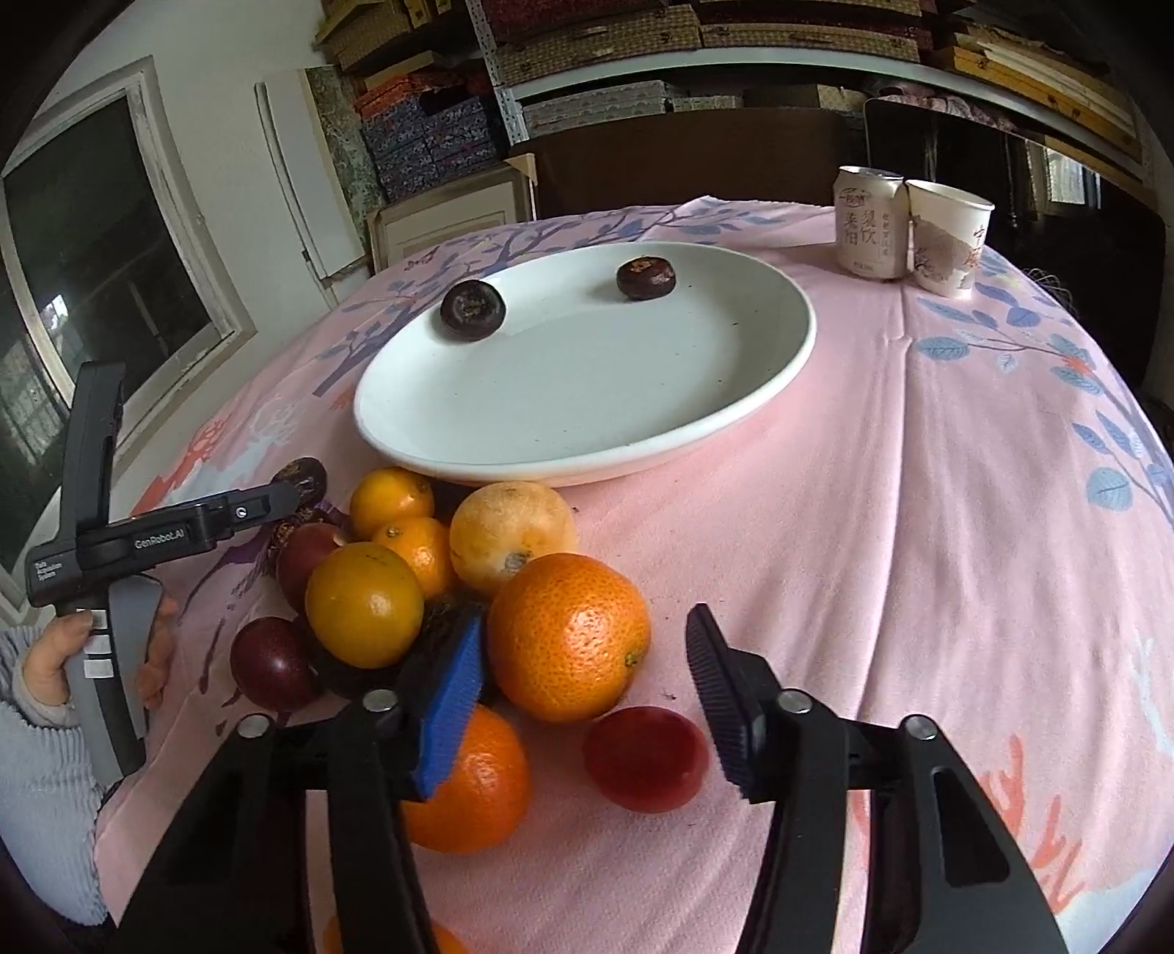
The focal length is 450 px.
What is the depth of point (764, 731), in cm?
6.9
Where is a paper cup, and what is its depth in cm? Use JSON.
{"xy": [939, 266], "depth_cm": 22.6}
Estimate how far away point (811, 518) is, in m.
0.151
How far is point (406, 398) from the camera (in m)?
0.249
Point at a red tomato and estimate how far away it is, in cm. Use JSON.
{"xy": [646, 756], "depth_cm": 9.2}
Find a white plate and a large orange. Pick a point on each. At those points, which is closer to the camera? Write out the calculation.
White plate: pixel (588, 385), depth ≈ 23.1 cm
Large orange: pixel (569, 624), depth ≈ 10.2 cm
Comparison: 10.2 < 23.1
Closer: large orange
